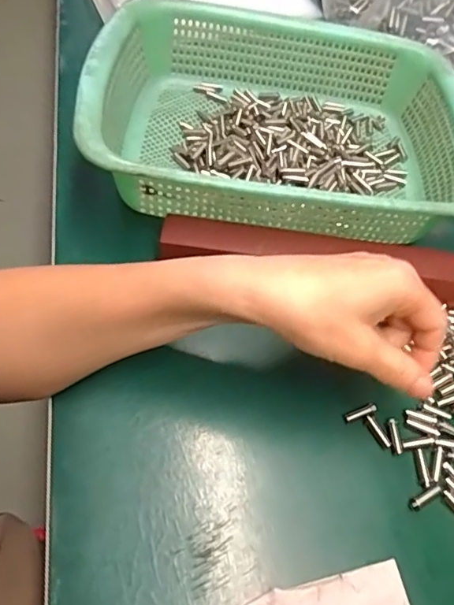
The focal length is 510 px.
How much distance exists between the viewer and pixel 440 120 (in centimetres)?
40.8

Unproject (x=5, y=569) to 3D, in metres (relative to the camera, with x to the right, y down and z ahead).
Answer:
(-0.157, 0.187, 0.416)

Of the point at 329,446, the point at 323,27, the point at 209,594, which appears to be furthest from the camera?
the point at 323,27

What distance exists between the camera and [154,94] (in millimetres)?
446

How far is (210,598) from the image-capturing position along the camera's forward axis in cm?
27.3

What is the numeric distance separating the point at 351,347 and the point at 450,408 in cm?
12.4

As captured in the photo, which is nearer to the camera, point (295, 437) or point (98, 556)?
point (98, 556)

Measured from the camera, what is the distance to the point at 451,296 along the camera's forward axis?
0.366 meters

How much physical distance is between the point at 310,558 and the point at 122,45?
0.371 meters

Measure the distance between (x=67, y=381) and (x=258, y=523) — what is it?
0.132 metres

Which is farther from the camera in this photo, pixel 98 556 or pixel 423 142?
pixel 423 142

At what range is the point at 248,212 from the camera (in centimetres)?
35.2

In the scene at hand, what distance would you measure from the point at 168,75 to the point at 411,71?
227 mm

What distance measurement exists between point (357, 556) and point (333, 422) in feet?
0.234

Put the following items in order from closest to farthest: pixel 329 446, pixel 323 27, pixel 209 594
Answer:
pixel 209 594 < pixel 329 446 < pixel 323 27

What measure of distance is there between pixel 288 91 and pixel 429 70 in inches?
5.19

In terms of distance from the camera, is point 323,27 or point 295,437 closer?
point 295,437

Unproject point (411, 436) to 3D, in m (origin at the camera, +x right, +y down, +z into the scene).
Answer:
(0.116, 0.079, 0.317)

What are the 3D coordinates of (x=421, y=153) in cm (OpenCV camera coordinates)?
(17.7, -13.8, 43.0)

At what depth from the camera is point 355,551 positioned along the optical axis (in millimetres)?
286

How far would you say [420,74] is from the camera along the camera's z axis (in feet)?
1.411

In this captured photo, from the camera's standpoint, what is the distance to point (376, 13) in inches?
18.55

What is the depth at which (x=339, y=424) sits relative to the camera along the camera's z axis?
1.056ft
